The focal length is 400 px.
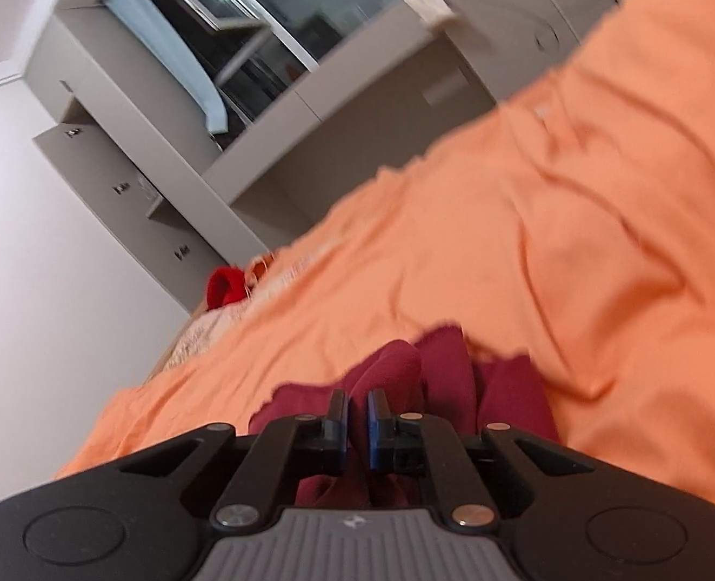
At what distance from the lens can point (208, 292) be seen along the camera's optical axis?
150.8cm

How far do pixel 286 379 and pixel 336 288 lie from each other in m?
0.15

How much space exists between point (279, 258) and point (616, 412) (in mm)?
1375

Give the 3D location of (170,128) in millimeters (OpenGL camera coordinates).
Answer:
(-1040, 918, -1939)

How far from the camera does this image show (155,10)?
1841mm

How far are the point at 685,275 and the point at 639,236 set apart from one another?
41mm

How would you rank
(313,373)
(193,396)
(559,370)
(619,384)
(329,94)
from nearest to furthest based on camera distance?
(619,384) < (559,370) < (313,373) < (193,396) < (329,94)

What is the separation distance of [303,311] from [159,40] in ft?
7.85

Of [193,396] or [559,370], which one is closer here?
[559,370]

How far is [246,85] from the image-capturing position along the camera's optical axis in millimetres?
2359

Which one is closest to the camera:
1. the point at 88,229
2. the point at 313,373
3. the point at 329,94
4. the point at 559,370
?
the point at 559,370

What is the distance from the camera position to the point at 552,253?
25.6 cm

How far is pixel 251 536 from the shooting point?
54 mm

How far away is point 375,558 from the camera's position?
50 mm

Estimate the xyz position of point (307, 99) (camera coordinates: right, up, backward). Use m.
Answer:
(-0.221, 0.859, -1.642)

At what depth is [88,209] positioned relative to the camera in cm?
193.3

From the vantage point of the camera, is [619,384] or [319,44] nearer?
[619,384]

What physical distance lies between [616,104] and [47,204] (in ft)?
8.11

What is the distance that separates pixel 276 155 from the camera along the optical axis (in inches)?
72.38

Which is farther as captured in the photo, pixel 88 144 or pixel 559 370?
pixel 88 144

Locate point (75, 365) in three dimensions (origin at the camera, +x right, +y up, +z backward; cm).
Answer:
(-139.0, -35.0, -159.7)

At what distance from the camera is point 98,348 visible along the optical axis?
1.73 m

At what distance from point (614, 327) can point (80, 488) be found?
253 mm
